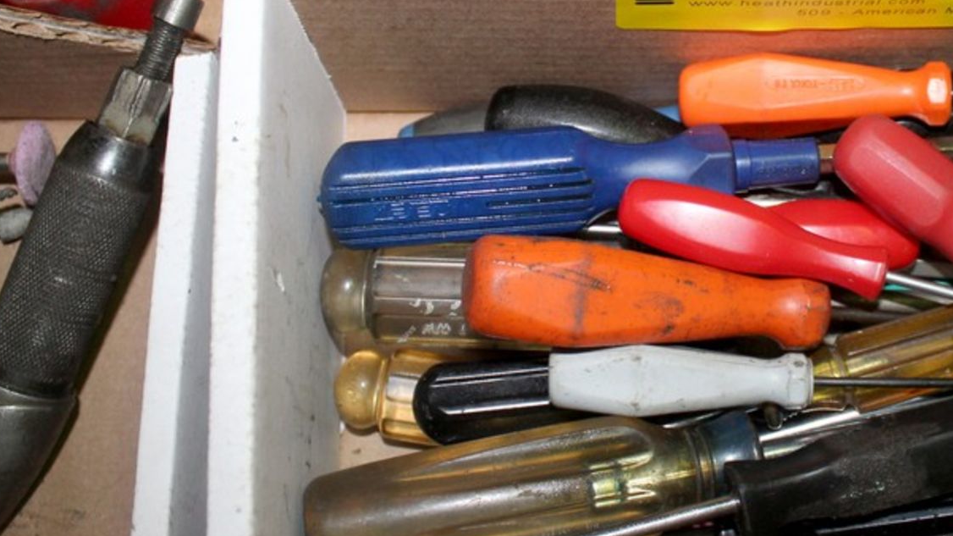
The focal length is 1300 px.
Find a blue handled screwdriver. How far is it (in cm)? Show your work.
Location: (532, 181)
Edges: (318, 201), (825, 151)
Apparent span = √((825 − 318)² + (201 − 151)²) = 509 px
Actual span ≈ 14.4 cm
Depth = focal length × actual span / apparent span = 1300 × 14.4 / 509 = 36.8 cm
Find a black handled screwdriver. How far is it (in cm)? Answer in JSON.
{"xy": [820, 482], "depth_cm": 33.4}
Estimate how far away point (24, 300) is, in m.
0.371
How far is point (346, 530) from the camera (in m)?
0.355
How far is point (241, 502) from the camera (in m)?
0.332
